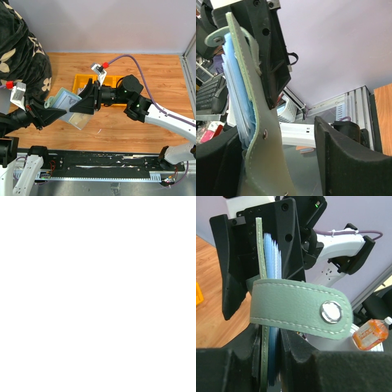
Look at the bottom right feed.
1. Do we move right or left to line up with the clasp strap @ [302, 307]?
right
